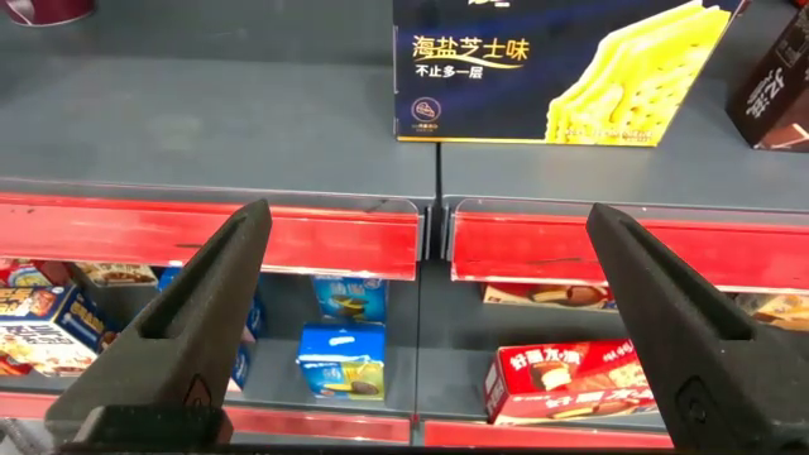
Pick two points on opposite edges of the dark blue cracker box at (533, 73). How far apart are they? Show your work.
Physical span ≈ 16.5 cm
Endpoints: (395, 73), (699, 73)
Span in the image = 699 - 395 = 304 px
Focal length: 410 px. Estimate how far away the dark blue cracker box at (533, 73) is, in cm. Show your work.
Depth = focal length * physical span / span in the image = 410 * 16.5 / 304 = 22.3 cm
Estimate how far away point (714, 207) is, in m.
0.23
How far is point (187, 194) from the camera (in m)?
0.24
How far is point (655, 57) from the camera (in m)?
0.21
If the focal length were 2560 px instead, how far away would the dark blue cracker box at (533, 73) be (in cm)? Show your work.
Depth = focal length * physical span / span in the image = 2560 * 16.5 / 304 = 138.9 cm
